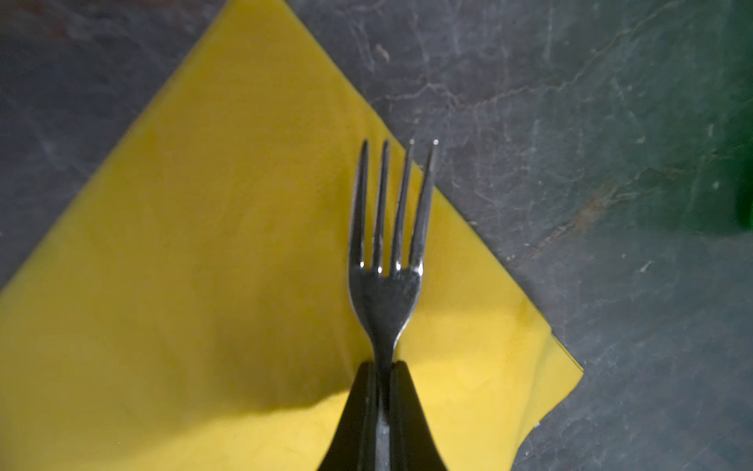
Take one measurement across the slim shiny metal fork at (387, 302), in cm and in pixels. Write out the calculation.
Actual span ≈ 2.1 cm
Endpoints: (350, 298), (415, 305)
Span in pixels = sqrt((415 - 350)^2 + (305 - 298)^2) = 65 px
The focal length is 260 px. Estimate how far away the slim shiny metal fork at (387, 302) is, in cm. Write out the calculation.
Depth = focal length * actual span / span in pixels = 260 * 2.1 / 65 = 8.4 cm
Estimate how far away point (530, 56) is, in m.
0.080
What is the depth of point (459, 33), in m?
0.072
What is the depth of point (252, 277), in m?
0.074
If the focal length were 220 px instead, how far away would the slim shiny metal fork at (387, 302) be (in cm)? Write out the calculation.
Depth = focal length * actual span / span in pixels = 220 * 2.1 / 65 = 7.1 cm
